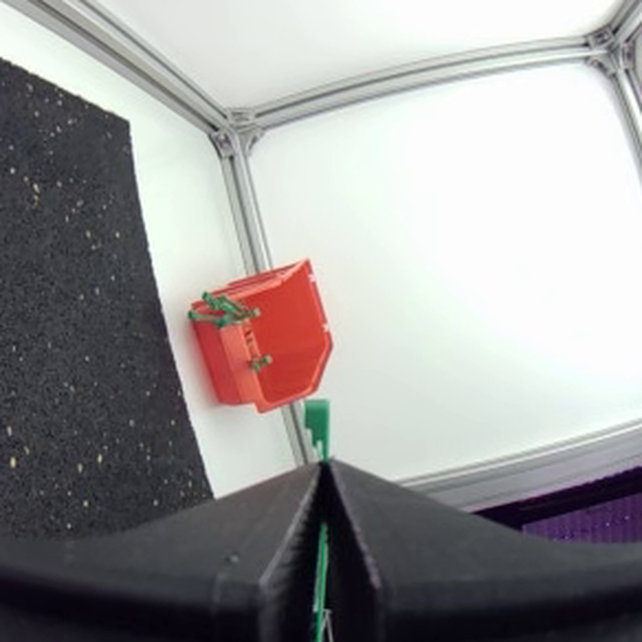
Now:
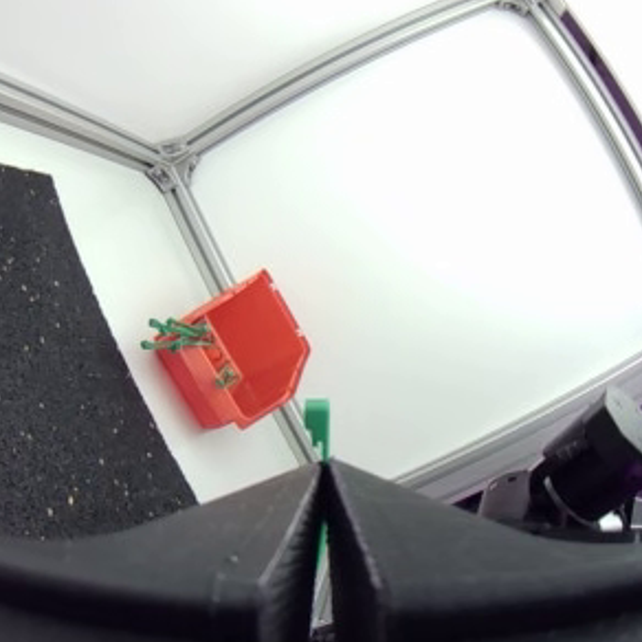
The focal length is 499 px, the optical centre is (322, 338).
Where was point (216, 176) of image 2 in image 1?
[277, 155]
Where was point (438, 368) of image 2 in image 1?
[446, 390]
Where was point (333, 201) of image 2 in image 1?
[384, 207]
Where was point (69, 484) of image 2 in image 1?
[100, 442]
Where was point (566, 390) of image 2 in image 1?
[559, 439]
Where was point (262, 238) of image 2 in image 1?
[307, 226]
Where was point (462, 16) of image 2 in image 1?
[551, 62]
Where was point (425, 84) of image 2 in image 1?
[499, 118]
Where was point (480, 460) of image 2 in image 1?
[463, 486]
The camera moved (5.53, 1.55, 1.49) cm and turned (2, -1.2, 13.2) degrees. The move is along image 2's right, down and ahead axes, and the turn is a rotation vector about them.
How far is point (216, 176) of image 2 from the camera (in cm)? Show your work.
Match in image 1: (277, 155)
Lens distortion: too large to triangulate
Depth by eye ~ 85.7 cm
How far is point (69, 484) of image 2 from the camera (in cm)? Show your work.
Match in image 1: (100, 442)
Lens distortion: too large to triangulate
Depth by eye ~ 33.8 cm
